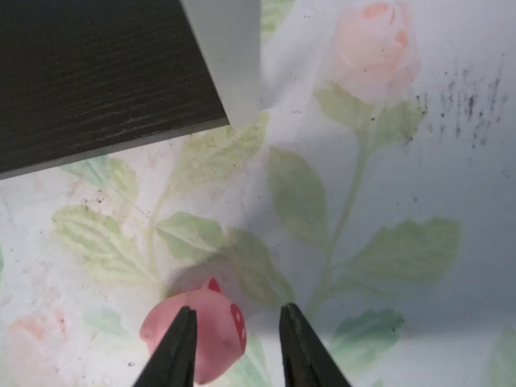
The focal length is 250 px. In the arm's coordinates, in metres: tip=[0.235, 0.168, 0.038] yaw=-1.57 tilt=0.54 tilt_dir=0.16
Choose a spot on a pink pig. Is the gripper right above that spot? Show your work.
Pink pig: pixel (220, 318)
Where the gripper would land: (233, 314)
Offset right in the image ≈ -0.005 m
Offset up in the image ≈ 0.000 m
Image right, in the arm's axes = (cos(yaw), sin(yaw)) = (cos(-1.57), sin(-1.57)) = (0.001, -1.000)
Image up, in the arm's axes = (-sin(yaw), cos(yaw)) = (1.000, 0.001)
Move = offset right × image right + offset up × image up = -0.005 × (0.001, -1.000) + 0.000 × (1.000, 0.001) = (0.000, 0.005) m
New position = tip + move = (0.235, 0.168) + (0.000, 0.005) = (0.235, 0.173) m
Distance to move = √(0.000² + 0.005²) = 0.005 m
Lined up (within 0.02 m)? 0.005 < 0.02, so yes
